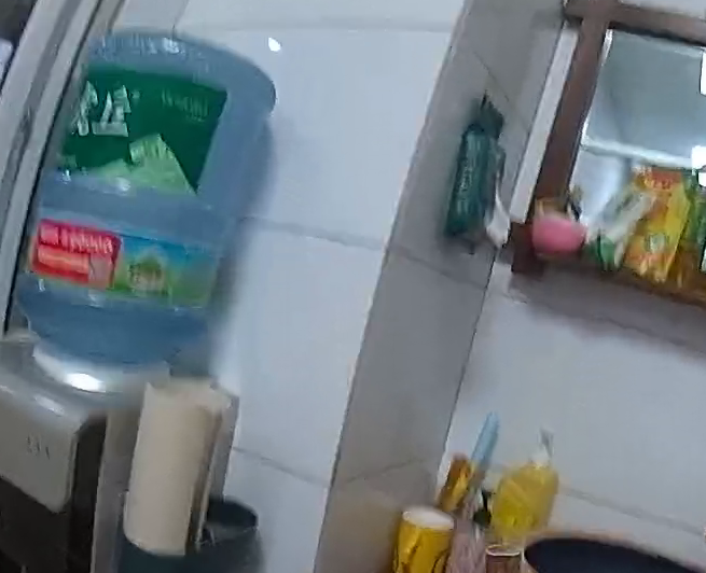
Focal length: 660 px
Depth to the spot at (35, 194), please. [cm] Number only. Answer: 89.6
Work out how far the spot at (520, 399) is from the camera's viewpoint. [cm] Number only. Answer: 108.1
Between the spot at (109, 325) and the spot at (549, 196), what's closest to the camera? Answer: spot at (109, 325)
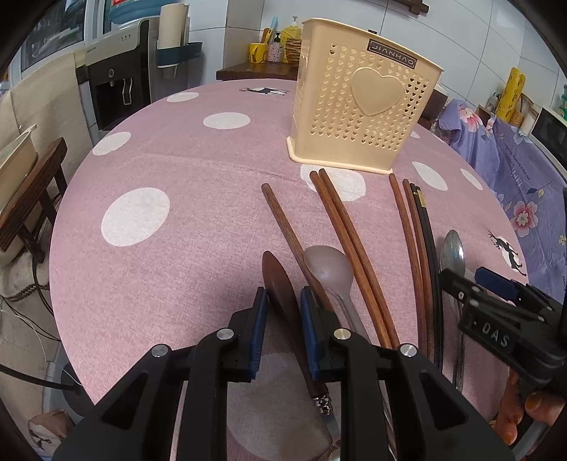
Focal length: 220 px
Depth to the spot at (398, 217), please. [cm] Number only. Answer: 19.3
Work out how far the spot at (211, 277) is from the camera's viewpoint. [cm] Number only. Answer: 13.2
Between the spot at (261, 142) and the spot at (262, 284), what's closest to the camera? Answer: spot at (262, 284)
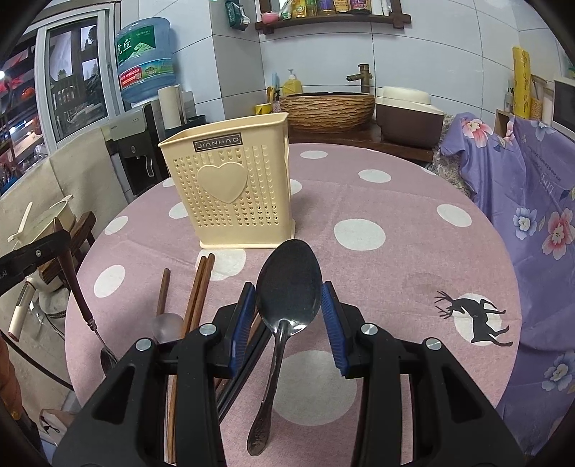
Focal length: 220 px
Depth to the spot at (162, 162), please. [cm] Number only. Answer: 73.7
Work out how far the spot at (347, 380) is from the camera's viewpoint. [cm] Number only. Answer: 14.3
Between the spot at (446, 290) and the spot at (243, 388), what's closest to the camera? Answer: spot at (243, 388)
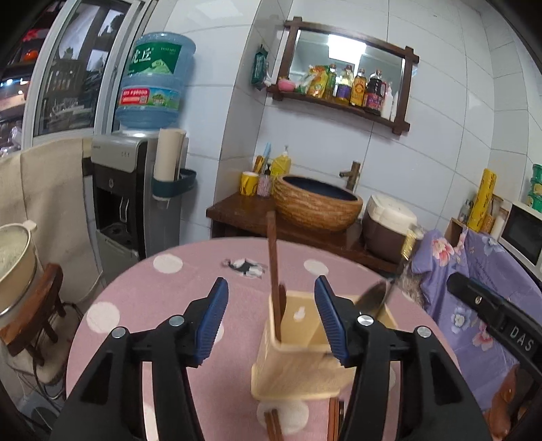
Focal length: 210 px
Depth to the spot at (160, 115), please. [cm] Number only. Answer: 57.2
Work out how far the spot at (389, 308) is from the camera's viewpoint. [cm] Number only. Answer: 43.1
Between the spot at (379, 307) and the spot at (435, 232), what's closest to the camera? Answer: spot at (379, 307)
